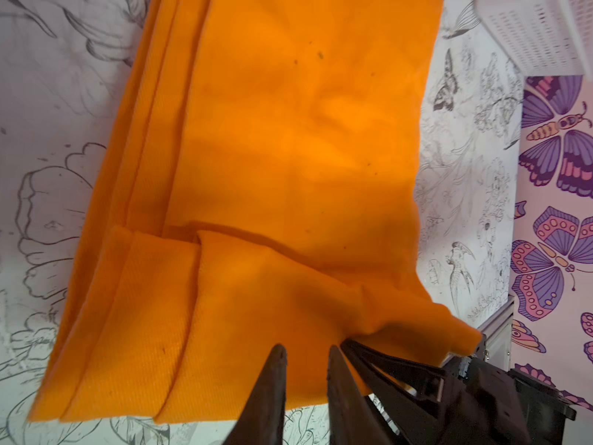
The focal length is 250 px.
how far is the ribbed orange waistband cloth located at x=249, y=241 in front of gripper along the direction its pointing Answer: Still 72 millimeters.
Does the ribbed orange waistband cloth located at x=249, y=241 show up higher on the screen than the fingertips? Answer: Yes.
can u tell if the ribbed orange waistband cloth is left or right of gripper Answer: Left.
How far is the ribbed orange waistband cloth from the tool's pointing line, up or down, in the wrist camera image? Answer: Looks like 5 millimeters up.
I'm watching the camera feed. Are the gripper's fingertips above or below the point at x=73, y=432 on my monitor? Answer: The gripper's fingertips appear above the point at x=73, y=432 in the image.
